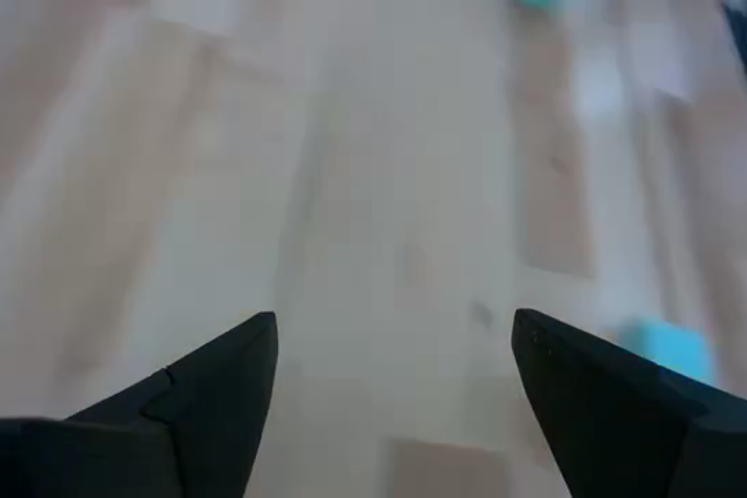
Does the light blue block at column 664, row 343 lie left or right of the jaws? right
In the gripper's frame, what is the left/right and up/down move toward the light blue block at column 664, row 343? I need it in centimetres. 11 centimetres to the right, 3 centimetres down
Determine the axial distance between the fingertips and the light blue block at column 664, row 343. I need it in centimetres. roughly 5 centimetres
